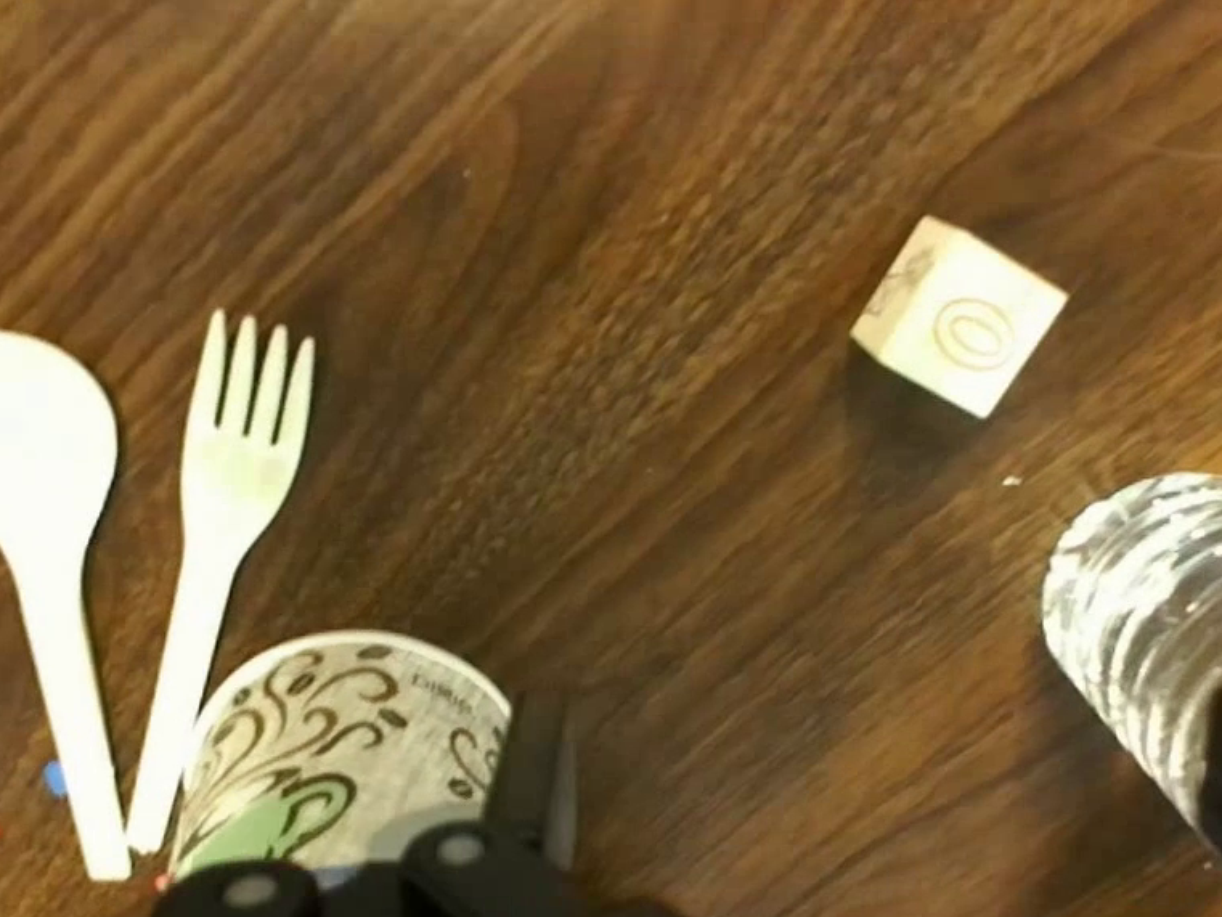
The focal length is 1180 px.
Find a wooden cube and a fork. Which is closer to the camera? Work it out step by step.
Wooden cube: at (961, 318), depth ≈ 24.3 cm
Fork: at (238, 461), depth ≈ 26.9 cm
Depths: 24.3 < 26.9
Closer to the camera: wooden cube
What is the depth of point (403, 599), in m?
0.291
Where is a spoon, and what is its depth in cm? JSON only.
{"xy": [24, 432], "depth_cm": 25.7}
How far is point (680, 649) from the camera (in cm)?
30.6
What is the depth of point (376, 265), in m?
0.256
